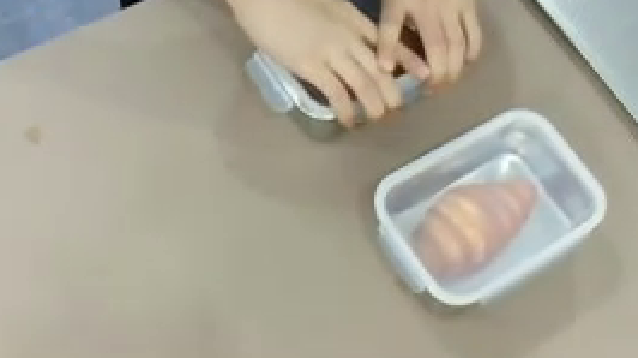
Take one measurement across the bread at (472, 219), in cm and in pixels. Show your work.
Physical span ≈ 7.4 cm
Opposite edges: (445, 192), (503, 250)
Apparent span = √((503 − 445)² + (250 − 192)²) = 82 px
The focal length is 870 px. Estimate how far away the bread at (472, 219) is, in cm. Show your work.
Depth = focal length × physical span ÷ apparent span = 870 × 7.4 ÷ 82 = 78.5 cm
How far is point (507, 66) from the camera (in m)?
0.873
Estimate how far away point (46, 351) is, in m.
0.729
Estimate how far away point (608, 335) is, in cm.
73.5
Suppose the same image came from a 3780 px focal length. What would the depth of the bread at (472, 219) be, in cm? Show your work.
Depth = focal length × physical span ÷ apparent span = 3780 × 7.4 ÷ 82 = 341.1 cm
